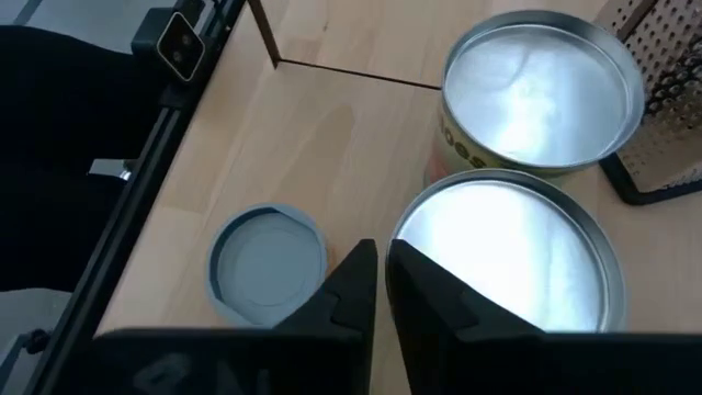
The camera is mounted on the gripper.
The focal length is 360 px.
Should someone push the metal box grater rightward, as the camera sees it, to bring it within the gripper's reach?
Answer: no
To keep clear of the metal box grater, which way should the gripper head, right or left, from the camera's view?
Answer: left
